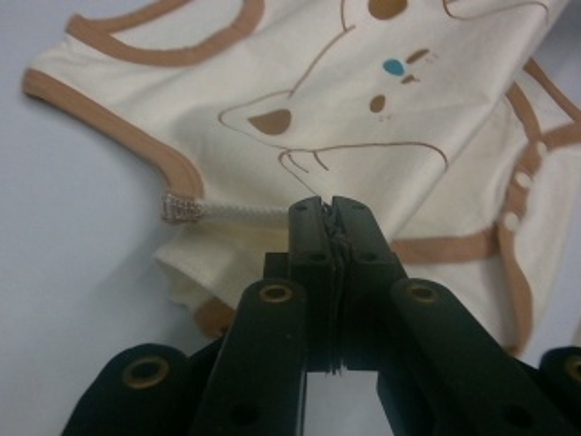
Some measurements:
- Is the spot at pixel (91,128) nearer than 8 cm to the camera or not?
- No.
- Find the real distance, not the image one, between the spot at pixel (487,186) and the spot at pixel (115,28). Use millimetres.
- 226 mm.
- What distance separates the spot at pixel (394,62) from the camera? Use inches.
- 8.4 in.
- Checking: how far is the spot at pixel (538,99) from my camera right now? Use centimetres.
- 24.0 cm.
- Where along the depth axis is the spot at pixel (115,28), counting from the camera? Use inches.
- 9.0 in.
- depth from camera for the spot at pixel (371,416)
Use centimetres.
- 14.6 cm.
